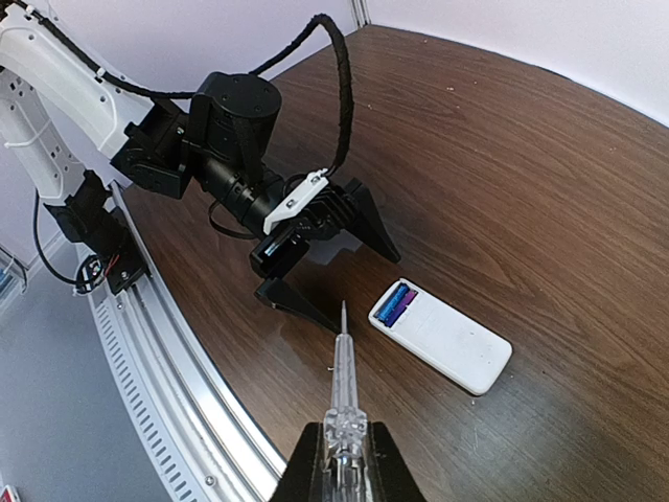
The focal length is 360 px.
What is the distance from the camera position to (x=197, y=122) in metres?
0.259

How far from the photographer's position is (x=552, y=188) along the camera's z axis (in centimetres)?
37.5

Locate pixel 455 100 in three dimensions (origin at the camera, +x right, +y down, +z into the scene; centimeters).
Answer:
(18.2, -23.3, 50.8)

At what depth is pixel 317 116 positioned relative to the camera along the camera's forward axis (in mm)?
562

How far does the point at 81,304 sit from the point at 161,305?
0.183 meters

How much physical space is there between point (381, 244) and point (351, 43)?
1.976ft

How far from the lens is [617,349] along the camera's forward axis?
0.256 meters

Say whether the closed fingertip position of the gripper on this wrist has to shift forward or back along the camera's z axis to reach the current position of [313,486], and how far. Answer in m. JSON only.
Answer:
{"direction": "back", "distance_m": 0.031}

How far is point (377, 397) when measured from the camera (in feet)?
0.975

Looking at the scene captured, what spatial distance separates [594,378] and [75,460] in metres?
0.588

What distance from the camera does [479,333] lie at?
29.0cm

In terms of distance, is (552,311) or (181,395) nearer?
(552,311)

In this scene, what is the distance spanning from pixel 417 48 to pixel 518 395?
0.658 m

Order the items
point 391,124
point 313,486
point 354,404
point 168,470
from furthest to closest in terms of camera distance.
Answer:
point 391,124 → point 168,470 → point 354,404 → point 313,486

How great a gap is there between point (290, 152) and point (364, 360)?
1.101 ft

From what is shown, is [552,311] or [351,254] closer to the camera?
[552,311]

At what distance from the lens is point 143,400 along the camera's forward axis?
342mm

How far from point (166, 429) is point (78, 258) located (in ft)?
1.287

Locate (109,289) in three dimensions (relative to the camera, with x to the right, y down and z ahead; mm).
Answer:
(-347, 61, 456)

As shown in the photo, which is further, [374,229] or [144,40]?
[144,40]

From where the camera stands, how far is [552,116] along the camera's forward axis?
0.446 meters

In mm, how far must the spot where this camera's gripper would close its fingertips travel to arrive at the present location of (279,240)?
214

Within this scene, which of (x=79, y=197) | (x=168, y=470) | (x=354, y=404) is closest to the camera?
(x=354, y=404)

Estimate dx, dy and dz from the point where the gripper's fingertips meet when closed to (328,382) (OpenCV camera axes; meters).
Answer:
(-0.012, 0.070, 0.224)

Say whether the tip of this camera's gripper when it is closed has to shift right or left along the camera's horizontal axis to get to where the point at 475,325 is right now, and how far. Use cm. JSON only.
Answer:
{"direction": "right", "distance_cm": 11.9}

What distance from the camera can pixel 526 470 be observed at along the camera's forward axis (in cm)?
22.7

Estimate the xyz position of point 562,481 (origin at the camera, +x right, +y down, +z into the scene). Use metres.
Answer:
(0.187, 0.195, 0.211)
